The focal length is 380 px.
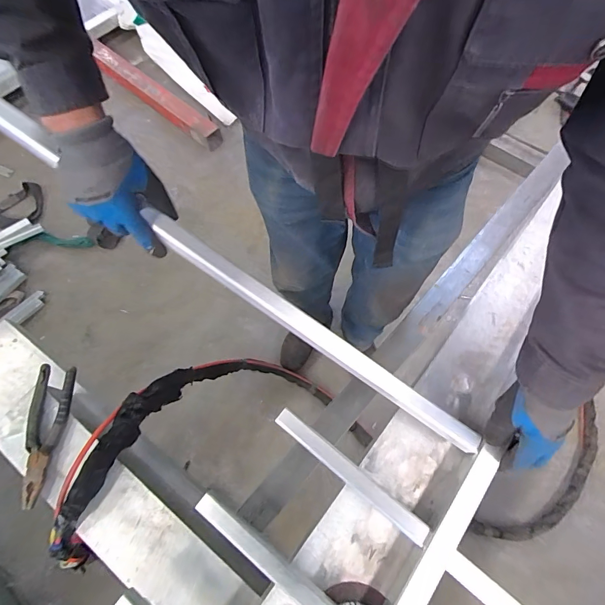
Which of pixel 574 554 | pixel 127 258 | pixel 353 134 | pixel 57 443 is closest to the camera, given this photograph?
pixel 353 134

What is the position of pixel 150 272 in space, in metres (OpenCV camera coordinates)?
(-0.567, -0.111, 1.420)

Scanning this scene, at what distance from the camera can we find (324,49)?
213mm

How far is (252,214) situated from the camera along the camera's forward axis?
5.036 feet

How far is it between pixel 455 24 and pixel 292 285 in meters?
0.685

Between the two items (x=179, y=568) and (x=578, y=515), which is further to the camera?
(x=578, y=515)

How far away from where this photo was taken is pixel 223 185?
1606 millimetres

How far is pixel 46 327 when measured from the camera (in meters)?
1.432

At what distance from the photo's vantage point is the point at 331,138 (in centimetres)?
25.4

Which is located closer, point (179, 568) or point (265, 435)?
point (179, 568)

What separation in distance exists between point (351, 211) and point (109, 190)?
0.282 m

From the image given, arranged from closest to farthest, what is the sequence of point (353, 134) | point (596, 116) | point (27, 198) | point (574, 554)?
point (353, 134)
point (596, 116)
point (574, 554)
point (27, 198)

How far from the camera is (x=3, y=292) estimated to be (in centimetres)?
146.0

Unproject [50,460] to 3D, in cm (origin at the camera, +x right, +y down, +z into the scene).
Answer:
(-38.1, 23.9, 57.5)

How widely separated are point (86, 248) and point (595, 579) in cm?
197.0

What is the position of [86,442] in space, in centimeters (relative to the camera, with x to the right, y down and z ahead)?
(-34.0, 22.0, 59.9)

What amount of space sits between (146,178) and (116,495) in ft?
1.498

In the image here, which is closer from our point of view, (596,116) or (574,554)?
(596,116)

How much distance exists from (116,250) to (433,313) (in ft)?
4.010

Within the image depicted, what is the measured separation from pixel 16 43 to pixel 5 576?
1385 mm

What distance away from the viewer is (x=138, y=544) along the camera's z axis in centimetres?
53.9

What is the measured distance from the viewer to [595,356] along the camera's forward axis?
38.2 centimetres

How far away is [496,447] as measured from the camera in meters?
0.496
